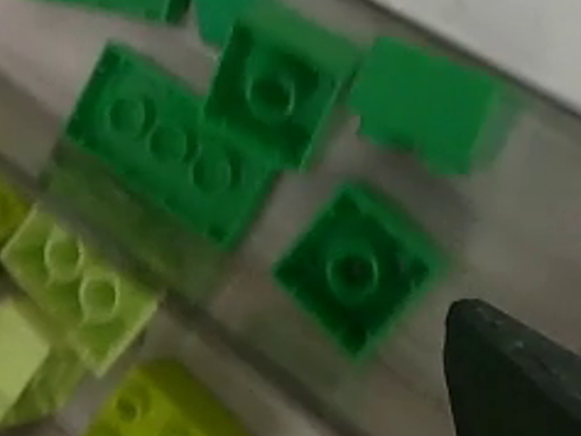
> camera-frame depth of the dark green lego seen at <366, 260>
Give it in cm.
Somewhere near 23.4 cm.
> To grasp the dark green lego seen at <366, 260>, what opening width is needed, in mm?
30 mm or so.
